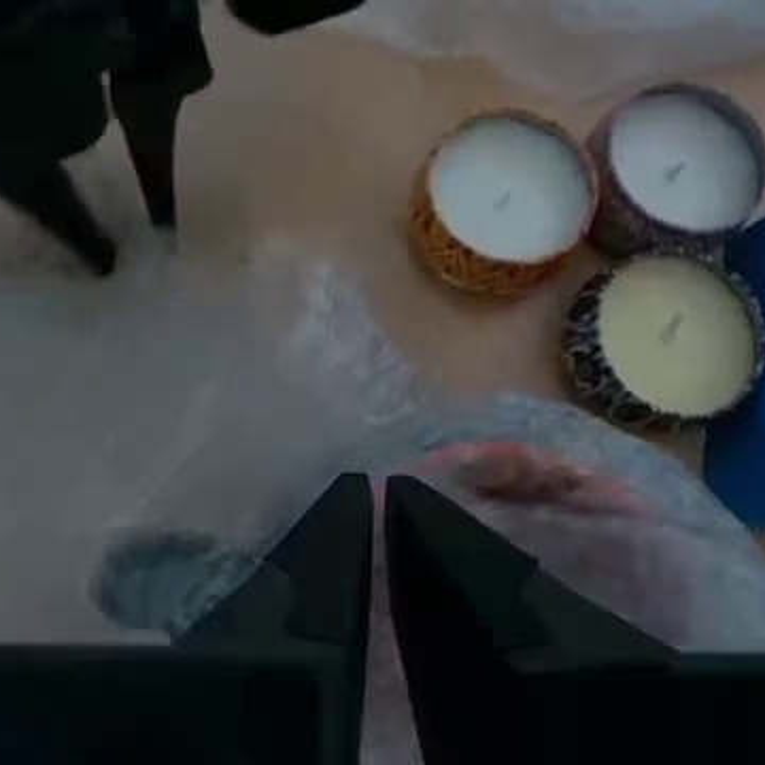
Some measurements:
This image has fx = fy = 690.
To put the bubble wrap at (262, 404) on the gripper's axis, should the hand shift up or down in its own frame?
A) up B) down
B
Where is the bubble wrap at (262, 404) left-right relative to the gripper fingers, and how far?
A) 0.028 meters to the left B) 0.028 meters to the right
A
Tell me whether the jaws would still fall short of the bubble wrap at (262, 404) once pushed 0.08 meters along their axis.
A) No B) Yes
B
